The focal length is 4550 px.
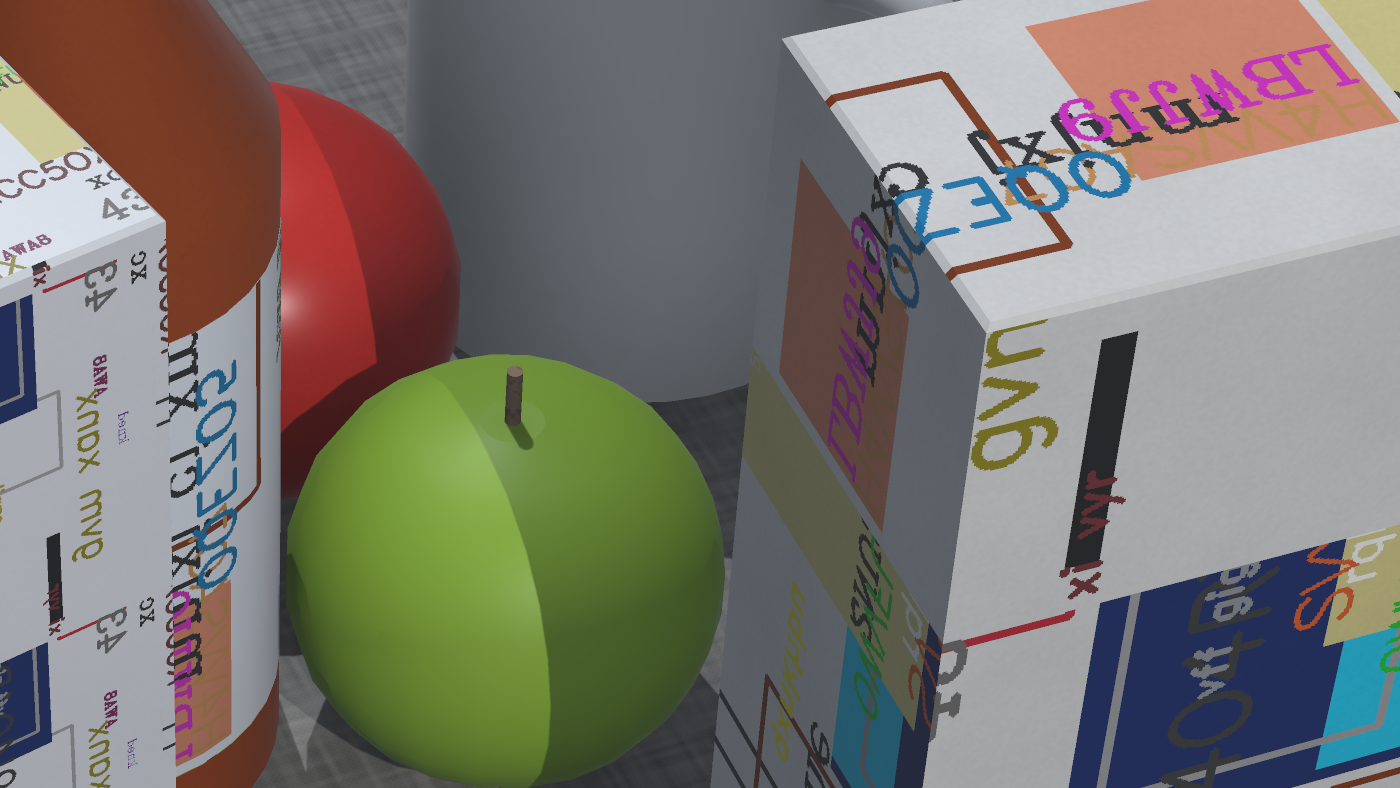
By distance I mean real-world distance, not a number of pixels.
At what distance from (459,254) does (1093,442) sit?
0.931 ft

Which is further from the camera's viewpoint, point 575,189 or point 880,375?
point 575,189

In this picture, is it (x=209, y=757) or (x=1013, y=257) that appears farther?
(x=209, y=757)

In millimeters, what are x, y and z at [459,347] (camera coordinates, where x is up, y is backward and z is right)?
(8, -809, -43)

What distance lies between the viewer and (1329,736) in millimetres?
584

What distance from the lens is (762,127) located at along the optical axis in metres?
0.767

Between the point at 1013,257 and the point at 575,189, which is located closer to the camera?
the point at 1013,257

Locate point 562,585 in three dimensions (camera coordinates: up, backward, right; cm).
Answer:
(-2.9, -68.9, -2.1)

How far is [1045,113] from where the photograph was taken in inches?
21.12

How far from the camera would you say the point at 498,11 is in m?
0.754

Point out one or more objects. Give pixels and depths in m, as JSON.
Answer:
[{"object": "mug", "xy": [608, 173], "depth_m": 0.767}]

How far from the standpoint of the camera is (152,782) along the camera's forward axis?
631 millimetres

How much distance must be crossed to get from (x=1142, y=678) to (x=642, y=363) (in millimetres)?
247

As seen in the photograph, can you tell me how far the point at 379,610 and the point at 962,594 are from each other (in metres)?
0.176

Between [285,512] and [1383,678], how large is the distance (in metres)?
0.251

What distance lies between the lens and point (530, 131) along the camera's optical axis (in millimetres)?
766

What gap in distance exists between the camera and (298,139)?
2.445 ft

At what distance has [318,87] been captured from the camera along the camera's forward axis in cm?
86.2
